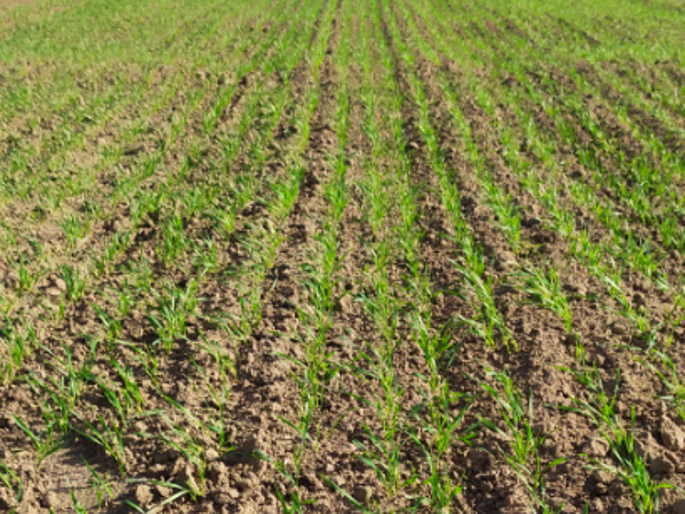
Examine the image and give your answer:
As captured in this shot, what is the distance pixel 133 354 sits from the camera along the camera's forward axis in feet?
14.7

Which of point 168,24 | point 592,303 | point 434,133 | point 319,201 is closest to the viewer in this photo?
point 592,303

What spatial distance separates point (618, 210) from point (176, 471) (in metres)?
4.94

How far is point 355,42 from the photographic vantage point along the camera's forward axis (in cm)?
1494

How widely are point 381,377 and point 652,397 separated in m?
1.61

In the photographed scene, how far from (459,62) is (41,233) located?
9.12 metres

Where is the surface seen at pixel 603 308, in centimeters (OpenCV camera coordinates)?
(191, 37, 482)

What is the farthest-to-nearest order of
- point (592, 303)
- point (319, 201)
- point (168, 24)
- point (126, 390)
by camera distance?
1. point (168, 24)
2. point (319, 201)
3. point (592, 303)
4. point (126, 390)

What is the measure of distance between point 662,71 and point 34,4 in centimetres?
1908

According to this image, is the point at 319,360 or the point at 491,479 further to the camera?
the point at 319,360

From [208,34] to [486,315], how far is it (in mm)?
13299

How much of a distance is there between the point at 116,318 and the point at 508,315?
2.84 meters

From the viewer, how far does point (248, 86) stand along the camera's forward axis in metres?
11.3

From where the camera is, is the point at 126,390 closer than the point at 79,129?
Yes

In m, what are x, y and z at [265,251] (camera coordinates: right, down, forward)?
(-0.67, -0.05, 5.77)

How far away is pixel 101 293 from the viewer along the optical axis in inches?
205

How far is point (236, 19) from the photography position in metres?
18.3

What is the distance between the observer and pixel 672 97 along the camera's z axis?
1000 centimetres

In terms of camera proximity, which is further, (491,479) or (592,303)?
(592,303)

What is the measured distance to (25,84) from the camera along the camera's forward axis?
36.1 ft

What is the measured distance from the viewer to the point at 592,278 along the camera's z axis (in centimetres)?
526

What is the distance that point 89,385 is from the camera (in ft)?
13.9

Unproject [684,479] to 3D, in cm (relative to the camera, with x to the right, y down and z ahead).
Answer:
(172, 112, 337)
